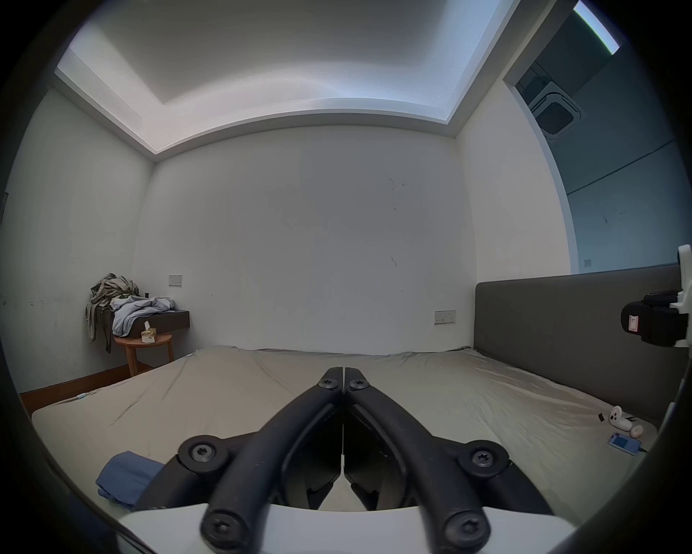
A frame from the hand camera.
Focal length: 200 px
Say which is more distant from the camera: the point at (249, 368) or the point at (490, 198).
Between the point at (249, 368) and the point at (490, 198), the object deeper in the scene is the point at (490, 198).

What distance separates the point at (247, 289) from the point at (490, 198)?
A straight line from the point at (247, 289) to the point at (490, 198) would be 187.5 cm long.

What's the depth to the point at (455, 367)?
Relative to the camera, the point at (455, 367) sits at a depth of 102.0 cm.

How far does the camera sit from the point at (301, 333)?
The range from the camera to the point at (301, 333) is 136.2 cm.

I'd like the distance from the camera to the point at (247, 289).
The distance between the camera and the point at (247, 289) comes out to 137.8 cm.

